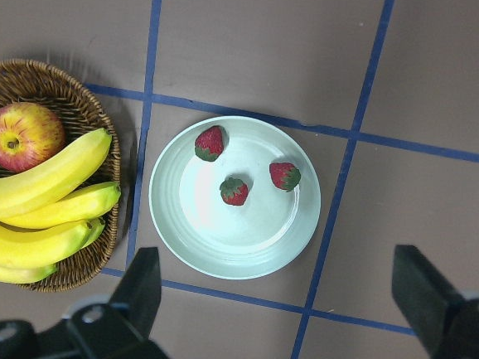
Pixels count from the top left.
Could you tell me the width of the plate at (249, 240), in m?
0.19 metres
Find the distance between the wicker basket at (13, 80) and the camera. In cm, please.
43 centimetres
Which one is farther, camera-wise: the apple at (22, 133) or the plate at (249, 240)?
the plate
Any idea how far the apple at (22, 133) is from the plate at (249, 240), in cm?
27 centimetres
